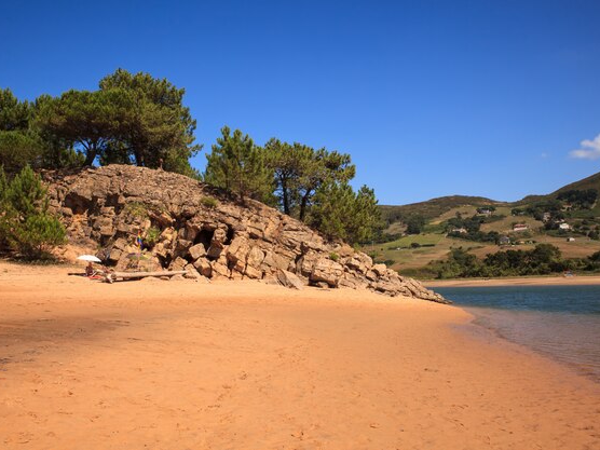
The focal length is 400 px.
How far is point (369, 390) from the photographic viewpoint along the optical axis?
7565 mm

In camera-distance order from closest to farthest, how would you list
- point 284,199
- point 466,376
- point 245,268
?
point 466,376 → point 245,268 → point 284,199

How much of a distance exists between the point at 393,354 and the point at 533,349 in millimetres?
5297

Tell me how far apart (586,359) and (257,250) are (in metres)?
20.5

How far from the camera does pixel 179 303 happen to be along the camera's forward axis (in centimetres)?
1687

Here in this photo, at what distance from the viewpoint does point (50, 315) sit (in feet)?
39.3

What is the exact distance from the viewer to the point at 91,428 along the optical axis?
4807 millimetres

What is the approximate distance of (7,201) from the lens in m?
25.5

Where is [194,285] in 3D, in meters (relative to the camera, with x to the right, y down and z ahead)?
(-5.77, 3.31, 21.75)

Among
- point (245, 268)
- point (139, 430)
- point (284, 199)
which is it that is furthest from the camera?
point (284, 199)

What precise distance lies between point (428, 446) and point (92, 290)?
16689 millimetres

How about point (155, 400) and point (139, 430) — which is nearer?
point (139, 430)

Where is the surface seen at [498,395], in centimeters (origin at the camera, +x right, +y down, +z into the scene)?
(377, 325, 767)

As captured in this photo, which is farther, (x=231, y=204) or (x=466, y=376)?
(x=231, y=204)

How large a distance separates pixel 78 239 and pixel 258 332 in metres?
23.1

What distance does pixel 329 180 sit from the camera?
38.2 m

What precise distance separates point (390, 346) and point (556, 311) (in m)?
20.1

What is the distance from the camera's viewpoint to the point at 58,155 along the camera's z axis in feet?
118

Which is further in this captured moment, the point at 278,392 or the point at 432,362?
the point at 432,362

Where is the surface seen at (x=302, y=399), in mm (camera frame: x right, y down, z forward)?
(44, 2966, 6767)

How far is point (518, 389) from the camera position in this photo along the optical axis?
816 centimetres

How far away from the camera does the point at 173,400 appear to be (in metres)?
6.04

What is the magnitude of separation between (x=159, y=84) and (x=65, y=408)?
43239 millimetres
